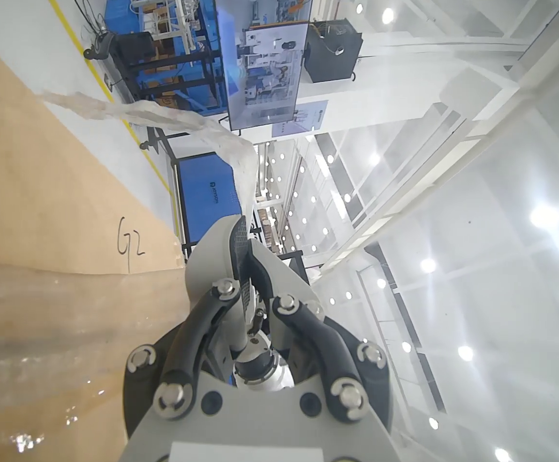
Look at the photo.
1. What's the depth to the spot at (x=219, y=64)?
Estimated at 235.4 centimetres.
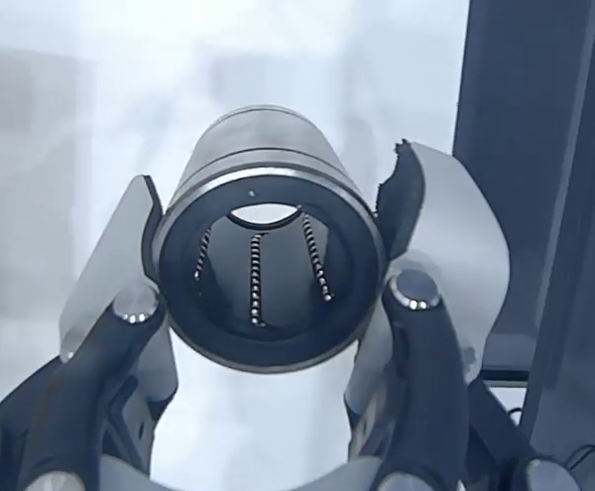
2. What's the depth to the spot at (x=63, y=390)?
Estimated at 7.6 centimetres.
